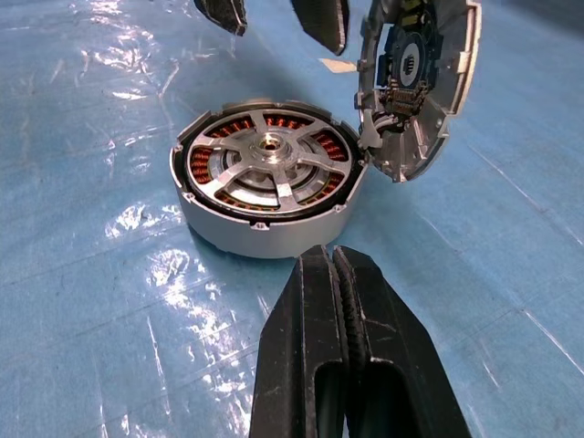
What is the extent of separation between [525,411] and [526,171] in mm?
163

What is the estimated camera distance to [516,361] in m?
0.154

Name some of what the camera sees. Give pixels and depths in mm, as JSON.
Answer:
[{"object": "motor housing", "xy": [270, 186], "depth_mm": 167}, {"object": "lid", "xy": [414, 87], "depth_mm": 146}]

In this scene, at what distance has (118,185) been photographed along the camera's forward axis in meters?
0.211

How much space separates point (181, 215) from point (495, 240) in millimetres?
174

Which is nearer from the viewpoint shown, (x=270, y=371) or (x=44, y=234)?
(x=270, y=371)

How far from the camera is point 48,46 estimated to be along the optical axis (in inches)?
12.42

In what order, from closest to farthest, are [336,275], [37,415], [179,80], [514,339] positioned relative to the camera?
[336,275] < [37,415] < [514,339] < [179,80]

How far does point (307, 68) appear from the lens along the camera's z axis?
0.323 meters

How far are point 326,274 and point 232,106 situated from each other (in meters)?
0.147

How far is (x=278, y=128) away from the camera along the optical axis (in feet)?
0.633

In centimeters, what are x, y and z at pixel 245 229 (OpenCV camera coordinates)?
(-1.8, 0.3, 15.2)

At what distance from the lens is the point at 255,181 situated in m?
0.169

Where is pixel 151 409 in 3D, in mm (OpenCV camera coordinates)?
(-52, 71, 137)

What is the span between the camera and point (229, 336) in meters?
0.155

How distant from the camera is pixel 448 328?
0.161m

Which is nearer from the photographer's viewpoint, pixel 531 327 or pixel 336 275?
pixel 336 275

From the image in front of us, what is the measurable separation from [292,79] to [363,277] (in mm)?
269
